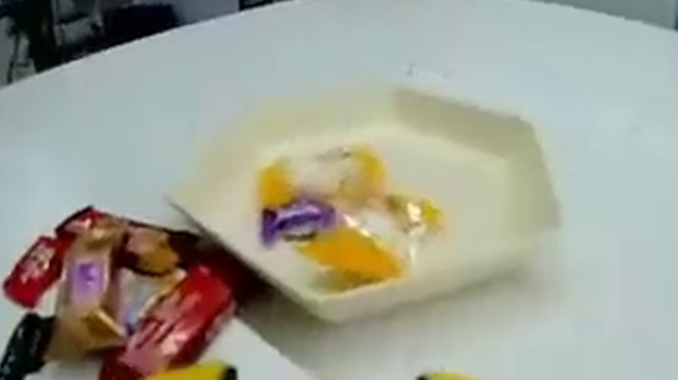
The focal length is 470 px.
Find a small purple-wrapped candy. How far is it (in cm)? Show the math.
Pixel: (300, 220)
Edges: (261, 225), (334, 213)
Apparent size = sqrt((334 - 261)^2 + (225 - 213)^2) = 74 px
Actual size ≈ 3.7 cm
Distance = focal length * actual size / apparent size = 470 * 3.7 / 74 = 23.5 cm
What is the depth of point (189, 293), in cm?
19.2
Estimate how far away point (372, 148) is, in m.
0.322
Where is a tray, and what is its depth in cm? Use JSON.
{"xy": [459, 155], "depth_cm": 30.0}
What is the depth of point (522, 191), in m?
0.243
